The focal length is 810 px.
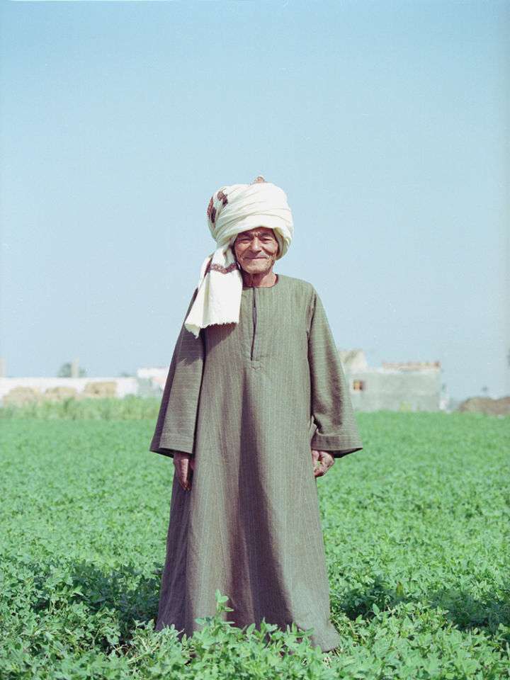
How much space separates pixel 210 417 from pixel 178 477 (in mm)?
332

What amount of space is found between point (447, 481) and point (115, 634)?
20.2 feet

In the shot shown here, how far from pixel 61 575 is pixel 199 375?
1.36 metres

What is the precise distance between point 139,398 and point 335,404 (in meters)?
22.3

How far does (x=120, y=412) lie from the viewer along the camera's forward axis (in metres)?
24.6

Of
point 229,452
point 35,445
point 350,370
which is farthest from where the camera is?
point 350,370

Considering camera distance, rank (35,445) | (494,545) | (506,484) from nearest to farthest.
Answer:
(494,545), (506,484), (35,445)

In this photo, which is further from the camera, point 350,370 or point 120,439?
point 350,370

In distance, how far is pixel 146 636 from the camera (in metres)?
3.74

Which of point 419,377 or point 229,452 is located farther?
point 419,377

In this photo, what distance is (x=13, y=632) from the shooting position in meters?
3.74

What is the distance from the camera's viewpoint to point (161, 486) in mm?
9078

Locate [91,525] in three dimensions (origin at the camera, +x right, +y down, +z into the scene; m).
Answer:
(-1.33, 1.51, 6.60)

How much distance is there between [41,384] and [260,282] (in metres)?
51.7

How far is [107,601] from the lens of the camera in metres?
4.23

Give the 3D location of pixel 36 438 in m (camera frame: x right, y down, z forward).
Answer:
(-4.03, 1.81, 15.04)

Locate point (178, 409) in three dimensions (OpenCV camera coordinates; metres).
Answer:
(-0.36, 0.32, 3.79)

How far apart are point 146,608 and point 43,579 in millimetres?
597

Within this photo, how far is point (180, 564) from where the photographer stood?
3797mm

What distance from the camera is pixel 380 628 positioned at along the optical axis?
3797 mm

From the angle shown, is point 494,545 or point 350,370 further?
point 350,370

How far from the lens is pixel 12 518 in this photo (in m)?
6.96

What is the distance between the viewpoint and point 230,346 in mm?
3799
